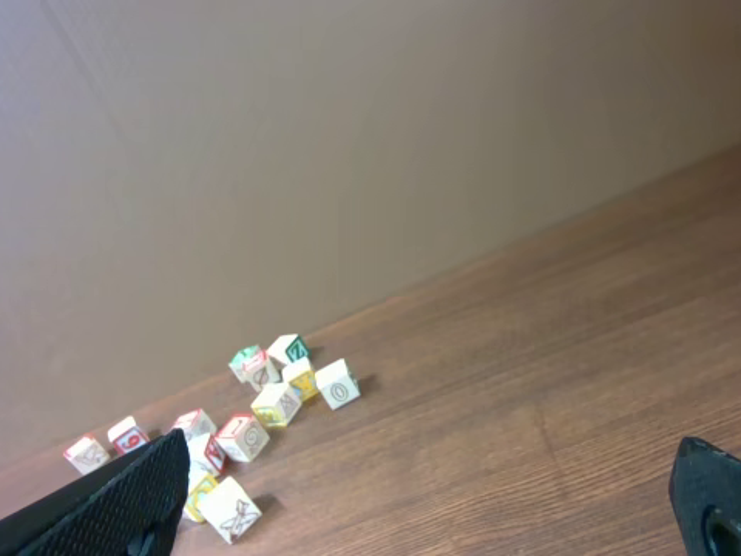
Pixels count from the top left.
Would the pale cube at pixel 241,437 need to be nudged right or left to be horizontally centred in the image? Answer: Right
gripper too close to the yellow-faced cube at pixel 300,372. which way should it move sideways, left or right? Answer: Right
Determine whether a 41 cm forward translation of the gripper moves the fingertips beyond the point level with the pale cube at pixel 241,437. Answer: Yes
